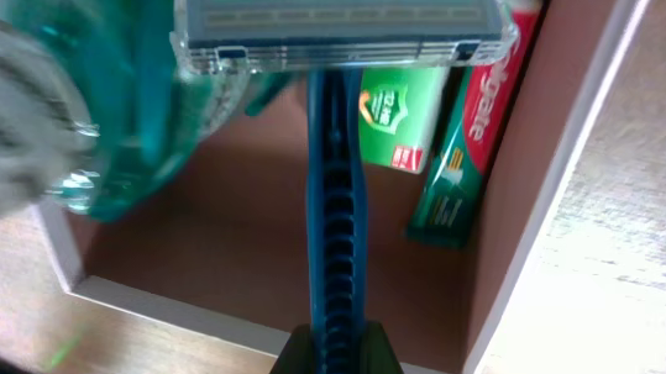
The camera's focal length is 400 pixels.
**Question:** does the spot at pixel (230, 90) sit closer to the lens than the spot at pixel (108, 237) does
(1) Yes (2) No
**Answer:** 1

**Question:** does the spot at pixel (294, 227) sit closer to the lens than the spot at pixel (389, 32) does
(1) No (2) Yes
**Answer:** 1

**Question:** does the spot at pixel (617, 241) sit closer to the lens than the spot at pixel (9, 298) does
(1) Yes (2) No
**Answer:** 1

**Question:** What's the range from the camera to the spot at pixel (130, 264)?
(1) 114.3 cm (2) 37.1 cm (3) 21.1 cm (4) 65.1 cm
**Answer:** 3

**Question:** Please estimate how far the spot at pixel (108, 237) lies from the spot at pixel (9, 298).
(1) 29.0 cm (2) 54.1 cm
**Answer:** 1

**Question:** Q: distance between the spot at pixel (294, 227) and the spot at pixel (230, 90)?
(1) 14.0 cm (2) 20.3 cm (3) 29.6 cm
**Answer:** 1

